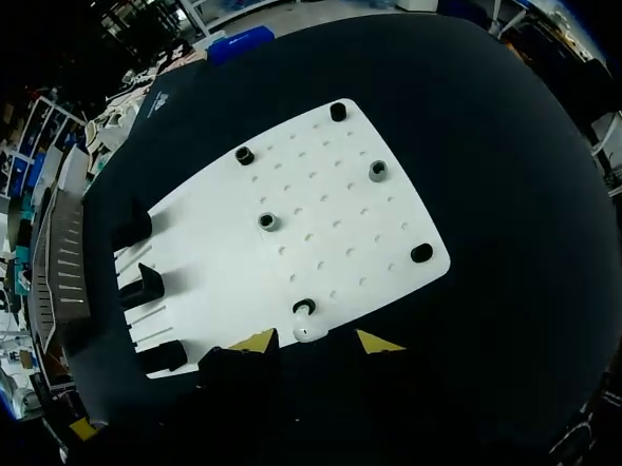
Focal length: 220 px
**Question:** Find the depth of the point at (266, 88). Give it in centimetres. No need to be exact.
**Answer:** 20

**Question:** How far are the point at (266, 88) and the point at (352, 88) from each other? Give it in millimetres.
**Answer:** 88

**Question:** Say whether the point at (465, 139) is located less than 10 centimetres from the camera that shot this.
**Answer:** No.

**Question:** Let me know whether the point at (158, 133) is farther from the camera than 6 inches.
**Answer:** Yes.

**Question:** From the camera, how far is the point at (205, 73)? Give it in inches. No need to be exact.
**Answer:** 9

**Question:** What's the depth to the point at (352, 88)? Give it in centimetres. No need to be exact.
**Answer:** 18

